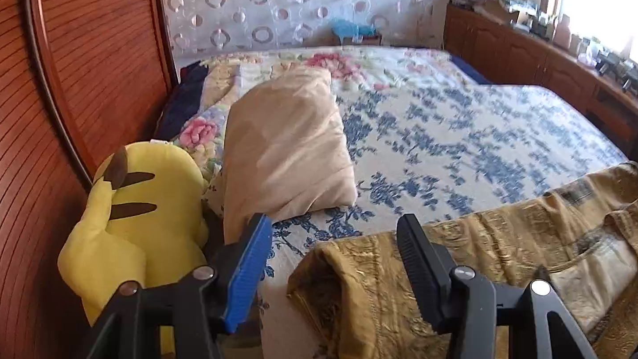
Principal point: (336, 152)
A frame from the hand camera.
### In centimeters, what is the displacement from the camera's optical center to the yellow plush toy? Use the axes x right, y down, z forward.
(-30.7, 11.1, 31.2)

